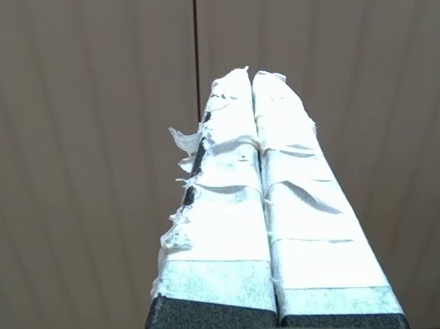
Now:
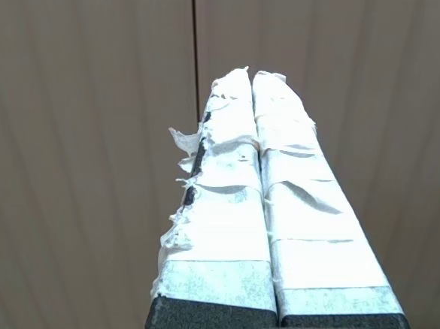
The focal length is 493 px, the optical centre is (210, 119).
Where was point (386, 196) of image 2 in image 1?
[404, 135]
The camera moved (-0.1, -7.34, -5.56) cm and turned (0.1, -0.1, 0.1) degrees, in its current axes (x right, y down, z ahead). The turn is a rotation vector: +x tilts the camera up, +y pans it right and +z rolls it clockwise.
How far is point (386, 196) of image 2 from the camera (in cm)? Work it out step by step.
Match in image 1: (404, 135)
Lens distortion: small
Corrected for the turn = (404, 135) rotated by (-0.1, 0.1, -0.1) degrees = (405, 136)
Disparity in y = 136 − 196 = -60 px
Pixels from centre = 136 − 119 = 17 px
Depth = (focal length × move down − pixels from centre × move ahead) / disparity = (493 × (-7.34) − 17 × (-5.56)) / (-60) = (-3618.62 − (-94.52)) / (-60) = -3524.1 / (-60) = 58.7 cm
